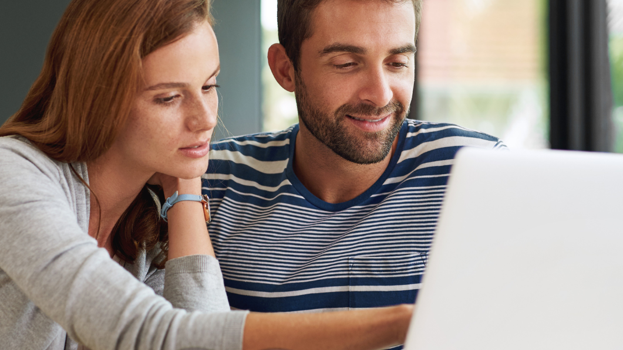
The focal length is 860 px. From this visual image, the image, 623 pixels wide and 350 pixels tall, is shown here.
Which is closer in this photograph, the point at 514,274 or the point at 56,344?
the point at 514,274

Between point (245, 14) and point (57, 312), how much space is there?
2889 millimetres

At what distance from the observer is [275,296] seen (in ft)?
4.95

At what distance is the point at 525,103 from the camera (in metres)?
2.97

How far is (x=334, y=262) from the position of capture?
1.51 meters

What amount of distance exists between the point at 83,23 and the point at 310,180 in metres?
0.57

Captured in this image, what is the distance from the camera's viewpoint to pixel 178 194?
1.42m

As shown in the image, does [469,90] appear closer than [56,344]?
No

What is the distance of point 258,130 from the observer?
12.2 ft

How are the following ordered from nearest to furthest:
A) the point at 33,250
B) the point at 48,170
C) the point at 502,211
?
1. the point at 502,211
2. the point at 33,250
3. the point at 48,170

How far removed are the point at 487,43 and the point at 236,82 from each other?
3.64 feet

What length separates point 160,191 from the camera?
154 centimetres

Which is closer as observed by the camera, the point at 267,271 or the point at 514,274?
the point at 514,274

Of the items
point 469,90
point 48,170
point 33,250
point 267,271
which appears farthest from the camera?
point 469,90

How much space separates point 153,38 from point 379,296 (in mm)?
581

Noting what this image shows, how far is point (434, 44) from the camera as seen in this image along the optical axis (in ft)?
11.9

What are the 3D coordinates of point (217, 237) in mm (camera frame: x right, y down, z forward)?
(-174, 116, 1603)

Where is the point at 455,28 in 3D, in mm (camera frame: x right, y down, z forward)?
(572, -581, 3398)

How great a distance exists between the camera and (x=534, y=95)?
2913mm

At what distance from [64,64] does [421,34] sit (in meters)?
2.59

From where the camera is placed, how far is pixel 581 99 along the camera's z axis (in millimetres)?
2622

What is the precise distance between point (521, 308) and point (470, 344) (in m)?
0.07

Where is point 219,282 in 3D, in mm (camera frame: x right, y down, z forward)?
(-139, 161, 1306)
